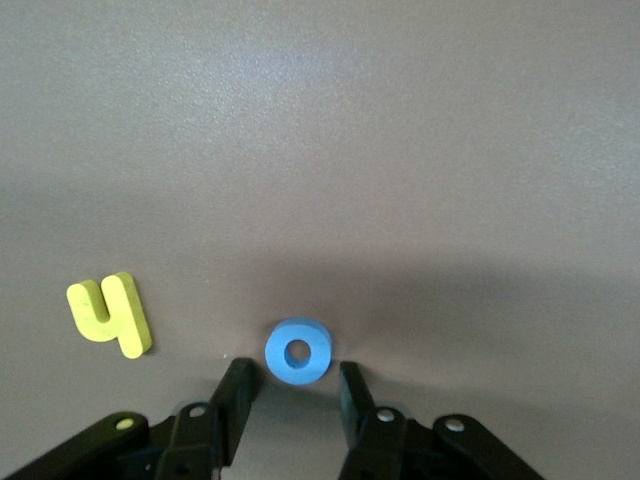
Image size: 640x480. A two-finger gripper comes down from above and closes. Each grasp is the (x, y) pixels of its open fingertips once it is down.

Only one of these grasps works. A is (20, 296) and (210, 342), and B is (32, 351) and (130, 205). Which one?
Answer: A

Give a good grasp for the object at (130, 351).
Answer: [[62, 328], [169, 304]]

